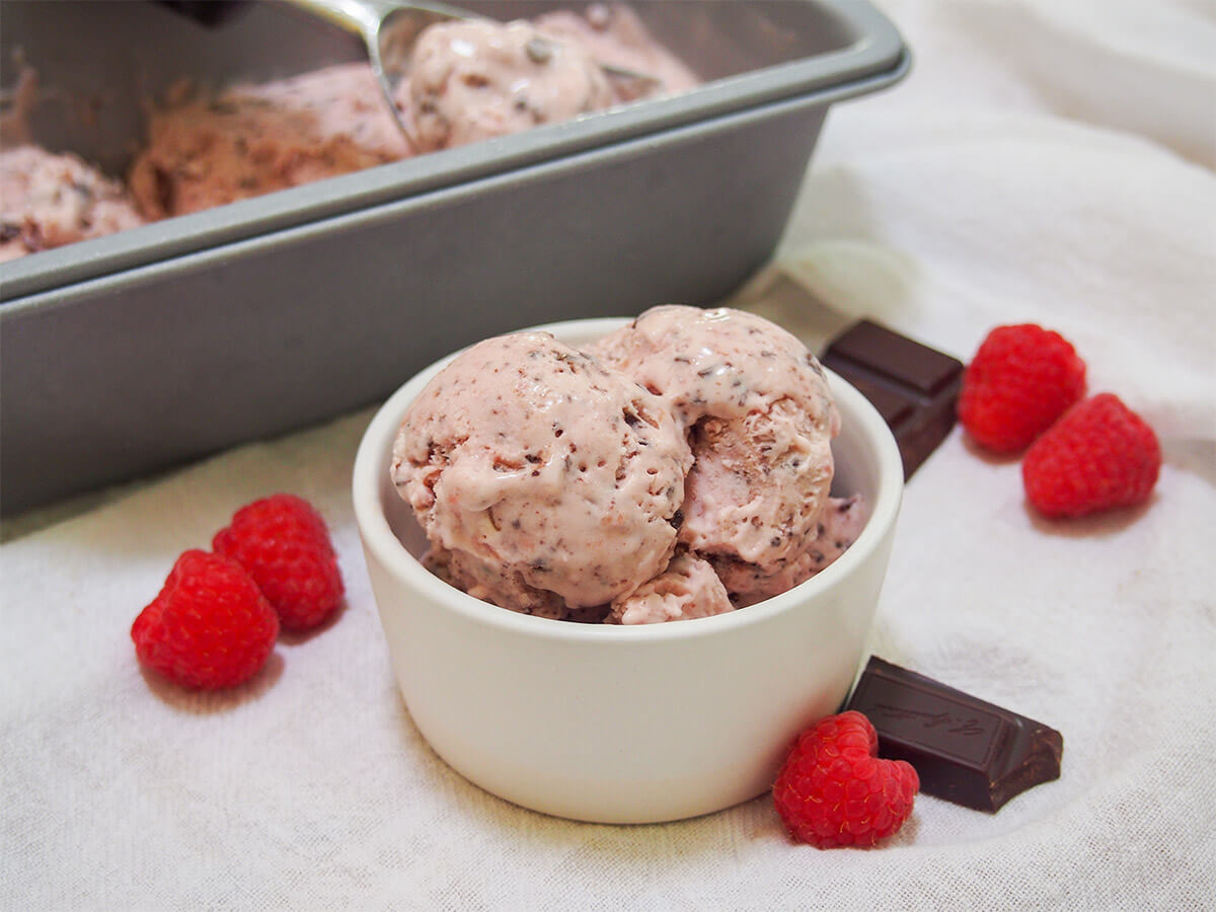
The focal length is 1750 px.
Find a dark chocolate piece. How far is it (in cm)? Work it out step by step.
Location: (956, 737)
Edges: (853, 688), (1056, 778)
Size in the image = sqrt((1056 - 853)^2 + (778 - 688)^2) = 222 px
Real size ≈ 3.7 cm
Depth = focal length * real size / size in the image = 1750 * 3.7 / 222 = 29.2 cm
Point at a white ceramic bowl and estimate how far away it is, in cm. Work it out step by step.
Location: (616, 675)
Edges: (393, 665), (864, 646)
Size in the image = sqrt((864 - 393)^2 + (665 - 646)^2) = 471 px
Real size ≈ 7.5 cm
Depth = focal length * real size / size in the image = 1750 * 7.5 / 471 = 27.9 cm
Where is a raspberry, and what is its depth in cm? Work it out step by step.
Location: (206, 624)
Edges: (136, 653), (266, 600)
Size in the image = sqrt((266 - 136)^2 + (653 - 600)^2) = 140 px
Real size ≈ 2.5 cm
Depth = focal length * real size / size in the image = 1750 * 2.5 / 140 = 31.2 cm
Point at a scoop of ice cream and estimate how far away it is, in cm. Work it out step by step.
Location: (541, 474)
Edges: (418, 399), (670, 554)
Size in the image = sqrt((670 - 418)^2 + (554 - 399)^2) = 296 px
Real size ≈ 4.6 cm
Depth = focal length * real size / size in the image = 1750 * 4.6 / 296 = 27.2 cm
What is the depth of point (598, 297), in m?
0.390
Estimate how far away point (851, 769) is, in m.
0.277
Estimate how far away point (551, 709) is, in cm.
27.2
